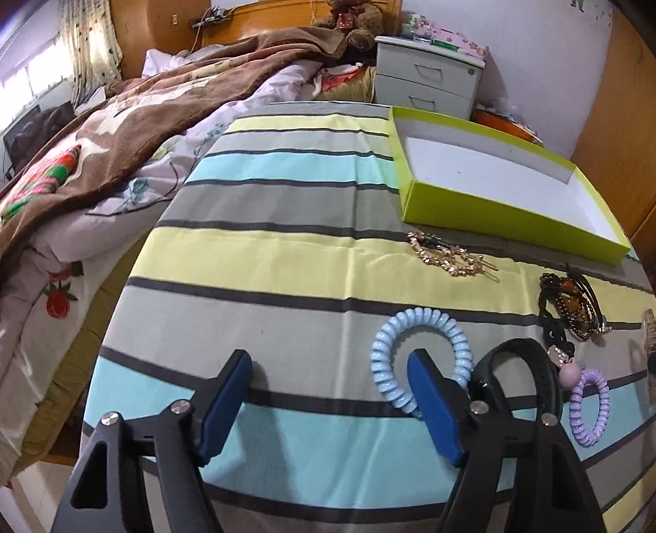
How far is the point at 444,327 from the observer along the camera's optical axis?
0.408 ft

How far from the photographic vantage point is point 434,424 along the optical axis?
0.244 ft

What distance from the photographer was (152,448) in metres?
0.05

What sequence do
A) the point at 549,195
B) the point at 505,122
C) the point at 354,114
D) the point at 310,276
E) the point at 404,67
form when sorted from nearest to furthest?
the point at 310,276 < the point at 549,195 < the point at 354,114 < the point at 404,67 < the point at 505,122

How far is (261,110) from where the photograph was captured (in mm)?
312

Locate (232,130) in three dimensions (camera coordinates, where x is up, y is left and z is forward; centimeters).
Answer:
(16.3, 11.3, 27.2)

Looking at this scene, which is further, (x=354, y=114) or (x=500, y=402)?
(x=354, y=114)

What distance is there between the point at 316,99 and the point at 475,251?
2.440 feet

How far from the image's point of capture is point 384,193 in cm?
19.2

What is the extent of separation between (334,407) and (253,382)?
40 mm

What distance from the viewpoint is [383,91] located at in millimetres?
861

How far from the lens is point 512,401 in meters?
0.10

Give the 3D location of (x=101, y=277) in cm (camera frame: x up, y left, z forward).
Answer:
(-1.0, 38.5, 32.7)

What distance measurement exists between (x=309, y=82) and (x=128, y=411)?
89.7cm

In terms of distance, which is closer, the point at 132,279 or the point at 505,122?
the point at 132,279

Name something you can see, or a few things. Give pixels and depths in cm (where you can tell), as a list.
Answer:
- gold hair clip [445, 256]: 15.7 cm
- black band [526, 375]
- light blue coil hair tie [382, 357]
- brown blanket [117, 129]

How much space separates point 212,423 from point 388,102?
3.667ft

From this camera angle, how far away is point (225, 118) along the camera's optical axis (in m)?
0.43
